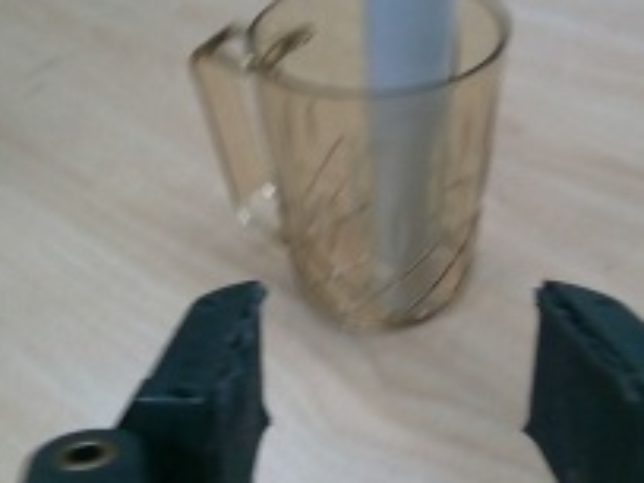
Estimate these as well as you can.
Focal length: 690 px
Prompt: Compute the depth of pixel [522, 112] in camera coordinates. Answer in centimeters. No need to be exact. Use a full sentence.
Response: Pixel [522, 112] has a depth from the camera of 35cm.

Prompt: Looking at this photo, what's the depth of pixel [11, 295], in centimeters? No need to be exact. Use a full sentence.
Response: In camera coordinates, pixel [11, 295] has a depth of 28cm.

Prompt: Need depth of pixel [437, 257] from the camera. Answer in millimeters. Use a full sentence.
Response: Seen from the camera, pixel [437, 257] lies at a depth of 234mm.

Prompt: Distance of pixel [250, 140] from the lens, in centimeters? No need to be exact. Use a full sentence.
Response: The camera sees pixel [250, 140] at a depth of 26cm.

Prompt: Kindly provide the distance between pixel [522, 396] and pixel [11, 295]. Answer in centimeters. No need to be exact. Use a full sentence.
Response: Measured point to point, pixel [522, 396] and pixel [11, 295] are 20cm apart.

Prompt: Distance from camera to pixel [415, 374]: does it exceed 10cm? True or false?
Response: true

